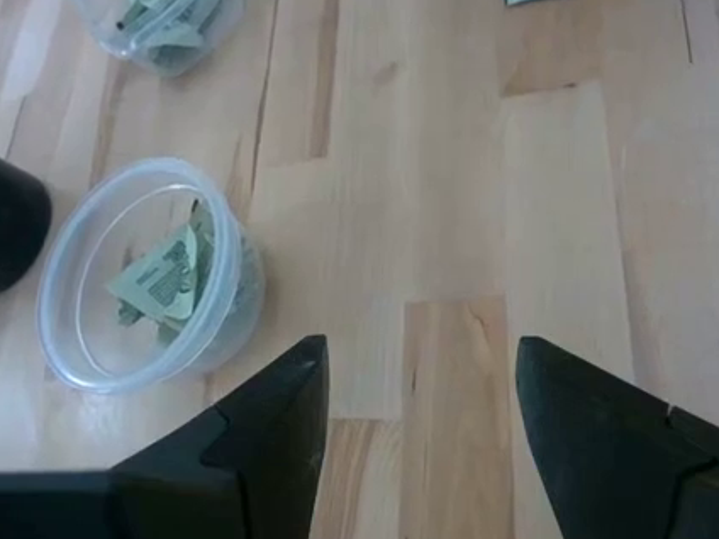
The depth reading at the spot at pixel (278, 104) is 12 in.
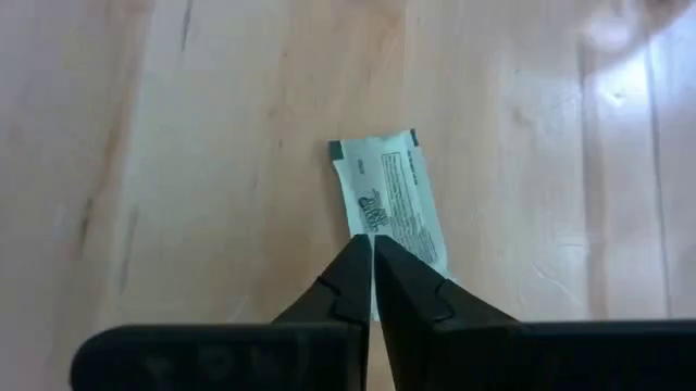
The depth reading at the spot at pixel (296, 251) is 4 in.
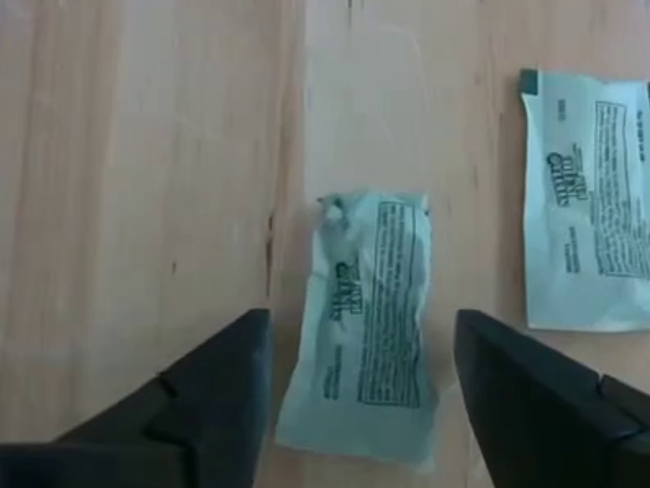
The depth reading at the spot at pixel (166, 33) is 5 in.
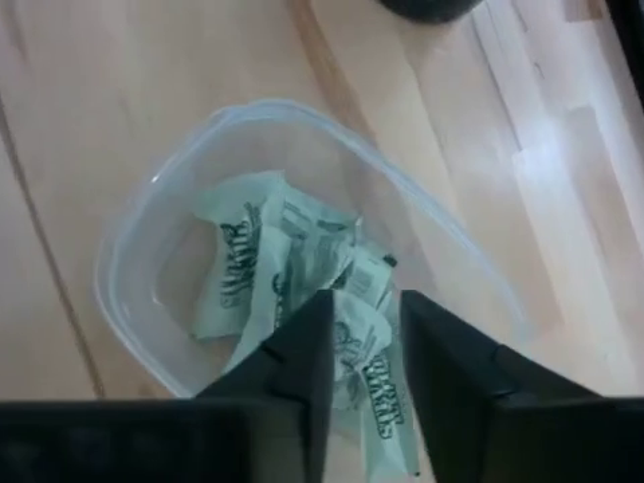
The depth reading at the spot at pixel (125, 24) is 7 in.
